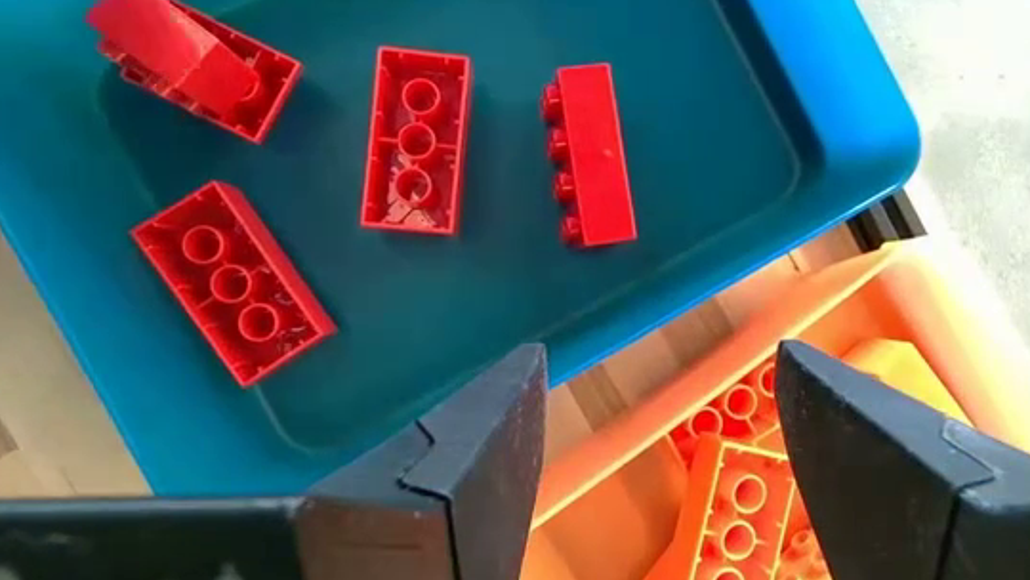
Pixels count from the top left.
Suppose a robot must pull the red block at (208, 247), not push it, so it ends up further off-centre in the image. Which side of the red block at (208, 247) should the gripper hold, right or left?
A. right
B. left
-> B.
Would the red block at (208, 247) be on the right or left hand side of a person facing the camera head-on?
A. right
B. left
-> A.
From the viewpoint of someone looking back toward the camera, is the blue bin at (700, 0) on their left or right?
A. right
B. left
-> B.
